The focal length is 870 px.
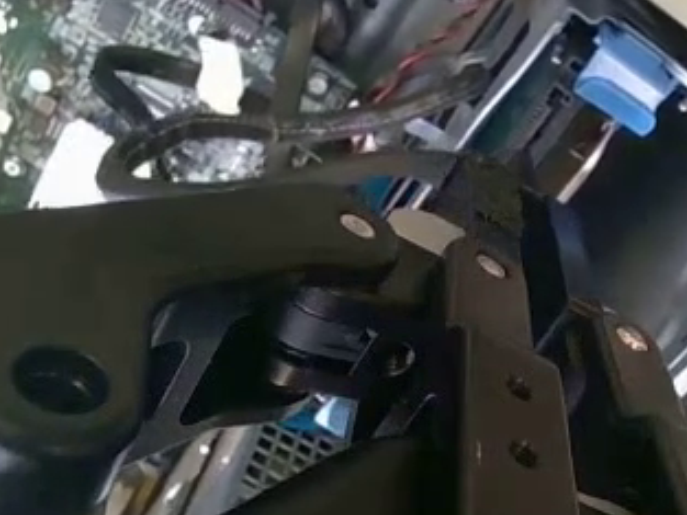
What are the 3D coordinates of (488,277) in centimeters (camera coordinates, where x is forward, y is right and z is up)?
(11.7, 2.0, -0.3)

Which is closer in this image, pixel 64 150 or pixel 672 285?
pixel 672 285

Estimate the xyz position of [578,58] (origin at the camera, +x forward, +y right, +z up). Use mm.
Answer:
(167, 46, 39)

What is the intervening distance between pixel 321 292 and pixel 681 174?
0.171 meters

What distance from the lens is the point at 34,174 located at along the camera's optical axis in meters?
0.360

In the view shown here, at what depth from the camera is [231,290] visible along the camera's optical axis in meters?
0.094

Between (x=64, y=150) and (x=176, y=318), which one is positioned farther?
(x=64, y=150)

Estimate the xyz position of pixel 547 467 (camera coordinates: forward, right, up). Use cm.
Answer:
(8.0, 1.9, -2.0)

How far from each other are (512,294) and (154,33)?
24.1 cm

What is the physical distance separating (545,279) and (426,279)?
29mm

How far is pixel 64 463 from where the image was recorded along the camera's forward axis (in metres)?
0.068

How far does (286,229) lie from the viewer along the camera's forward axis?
104mm

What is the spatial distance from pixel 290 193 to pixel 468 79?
10.7cm

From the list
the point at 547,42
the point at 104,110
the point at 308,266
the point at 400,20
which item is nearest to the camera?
the point at 308,266

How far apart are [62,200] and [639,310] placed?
230 millimetres

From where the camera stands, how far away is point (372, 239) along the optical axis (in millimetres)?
111

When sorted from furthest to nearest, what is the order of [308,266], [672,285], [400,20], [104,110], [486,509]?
[104,110] > [400,20] > [672,285] > [308,266] > [486,509]

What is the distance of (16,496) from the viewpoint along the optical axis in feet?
0.228

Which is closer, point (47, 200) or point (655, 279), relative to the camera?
point (655, 279)

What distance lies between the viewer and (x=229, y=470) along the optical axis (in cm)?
27.0

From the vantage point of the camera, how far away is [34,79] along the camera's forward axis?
332 mm

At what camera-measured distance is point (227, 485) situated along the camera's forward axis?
0.864 ft
